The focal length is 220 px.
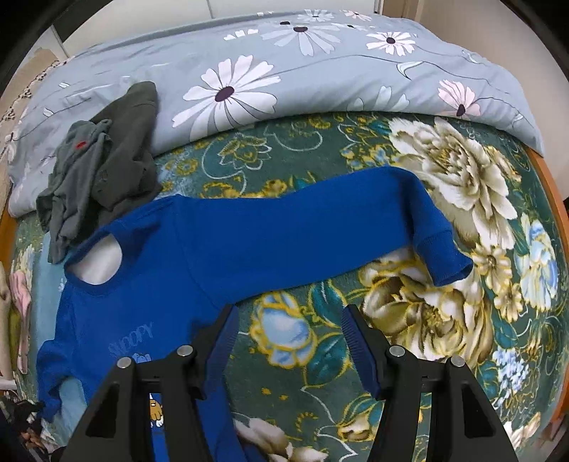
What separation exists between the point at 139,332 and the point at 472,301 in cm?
45.2

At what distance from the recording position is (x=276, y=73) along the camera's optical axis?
0.297 meters

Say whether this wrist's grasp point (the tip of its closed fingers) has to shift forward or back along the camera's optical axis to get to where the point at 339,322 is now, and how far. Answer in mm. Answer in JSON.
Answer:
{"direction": "forward", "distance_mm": 94}

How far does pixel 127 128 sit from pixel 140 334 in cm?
33.1

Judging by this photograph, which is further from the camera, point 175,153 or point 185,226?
point 175,153

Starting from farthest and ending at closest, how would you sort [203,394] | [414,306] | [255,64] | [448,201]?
[255,64]
[448,201]
[414,306]
[203,394]

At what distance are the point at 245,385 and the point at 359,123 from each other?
41.3 centimetres

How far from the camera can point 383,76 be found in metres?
0.262

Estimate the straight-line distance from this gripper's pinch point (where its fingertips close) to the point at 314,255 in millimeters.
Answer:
113

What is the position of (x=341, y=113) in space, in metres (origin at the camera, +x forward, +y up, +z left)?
(0.317, 0.235, -0.092)

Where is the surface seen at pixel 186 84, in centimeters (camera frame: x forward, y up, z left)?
(31.7, 33.9, 21.0)

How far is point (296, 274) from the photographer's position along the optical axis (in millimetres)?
236

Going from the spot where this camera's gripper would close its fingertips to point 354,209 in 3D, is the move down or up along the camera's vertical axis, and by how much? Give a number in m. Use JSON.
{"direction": "up", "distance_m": 0.079}

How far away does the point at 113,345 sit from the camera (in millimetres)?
224

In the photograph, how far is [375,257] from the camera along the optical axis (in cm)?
22.8

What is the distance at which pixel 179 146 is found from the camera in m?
0.324

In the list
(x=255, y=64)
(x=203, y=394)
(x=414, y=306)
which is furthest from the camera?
(x=255, y=64)

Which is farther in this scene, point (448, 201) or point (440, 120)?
point (440, 120)

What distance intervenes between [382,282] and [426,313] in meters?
0.071

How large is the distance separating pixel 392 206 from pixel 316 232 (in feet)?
0.292

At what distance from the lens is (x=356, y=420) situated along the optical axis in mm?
183

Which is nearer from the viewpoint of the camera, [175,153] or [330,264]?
[330,264]

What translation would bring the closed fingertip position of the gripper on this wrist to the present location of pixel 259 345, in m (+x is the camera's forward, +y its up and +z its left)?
(0.095, -0.070, 0.033)

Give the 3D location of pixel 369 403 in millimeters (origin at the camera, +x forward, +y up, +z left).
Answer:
(188, -175, -92)

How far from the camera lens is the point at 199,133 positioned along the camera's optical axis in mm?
305

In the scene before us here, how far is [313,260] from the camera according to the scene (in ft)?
0.771

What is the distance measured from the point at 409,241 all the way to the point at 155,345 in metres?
0.331
